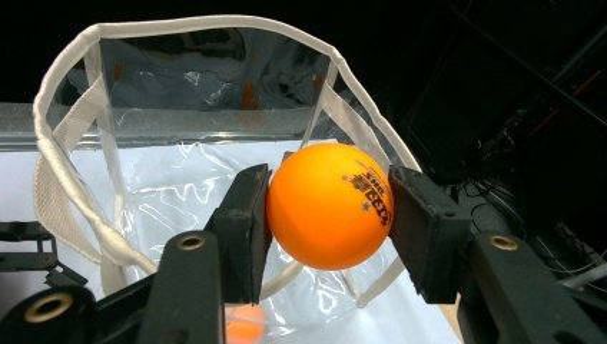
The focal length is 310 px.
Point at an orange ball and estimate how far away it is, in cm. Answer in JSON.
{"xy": [329, 205], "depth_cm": 8.5}
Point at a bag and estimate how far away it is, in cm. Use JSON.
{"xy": [179, 101], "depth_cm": 34.4}
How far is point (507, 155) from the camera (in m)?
1.728
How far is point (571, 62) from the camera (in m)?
1.433
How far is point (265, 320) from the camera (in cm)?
31.9
